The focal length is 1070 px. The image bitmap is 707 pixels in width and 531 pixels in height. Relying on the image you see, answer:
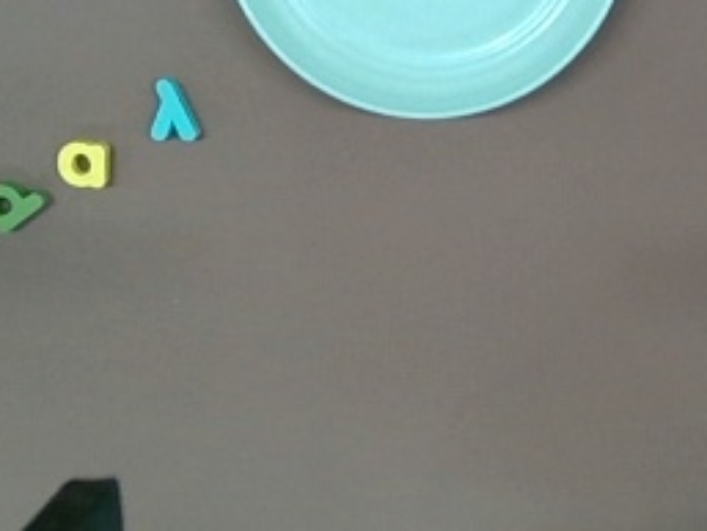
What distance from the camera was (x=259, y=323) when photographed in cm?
61.0

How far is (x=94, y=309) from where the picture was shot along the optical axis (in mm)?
622

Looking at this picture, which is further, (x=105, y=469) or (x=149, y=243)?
(x=105, y=469)

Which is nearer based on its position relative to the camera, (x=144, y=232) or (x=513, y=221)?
(x=513, y=221)

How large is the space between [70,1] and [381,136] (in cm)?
17.2

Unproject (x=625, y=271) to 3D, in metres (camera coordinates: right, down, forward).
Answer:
(0.146, 0.003, 0.564)

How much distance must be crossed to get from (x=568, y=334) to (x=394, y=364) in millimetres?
98

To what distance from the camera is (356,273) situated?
0.59 m

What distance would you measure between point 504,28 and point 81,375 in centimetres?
31.0

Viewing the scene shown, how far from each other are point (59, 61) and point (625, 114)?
29.5 cm

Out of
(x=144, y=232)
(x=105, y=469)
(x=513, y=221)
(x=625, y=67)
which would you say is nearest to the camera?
(x=625, y=67)

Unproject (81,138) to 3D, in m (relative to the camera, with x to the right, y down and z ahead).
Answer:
(-0.142, -0.068, 0.585)

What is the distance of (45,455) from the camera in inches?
26.09

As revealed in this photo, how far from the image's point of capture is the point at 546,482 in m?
0.62

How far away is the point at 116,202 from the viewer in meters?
0.60

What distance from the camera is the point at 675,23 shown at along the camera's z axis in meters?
0.51

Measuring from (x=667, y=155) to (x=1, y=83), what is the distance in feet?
1.15

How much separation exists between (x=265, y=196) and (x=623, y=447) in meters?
0.24

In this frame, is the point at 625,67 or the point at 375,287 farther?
the point at 375,287

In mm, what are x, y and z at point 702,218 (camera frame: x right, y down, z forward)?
(185, -24, 547)

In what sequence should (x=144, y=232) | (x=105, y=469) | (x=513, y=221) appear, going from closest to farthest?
1. (x=513, y=221)
2. (x=144, y=232)
3. (x=105, y=469)

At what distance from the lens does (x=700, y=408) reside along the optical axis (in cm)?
58.8

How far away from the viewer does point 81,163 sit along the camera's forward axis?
1.936ft
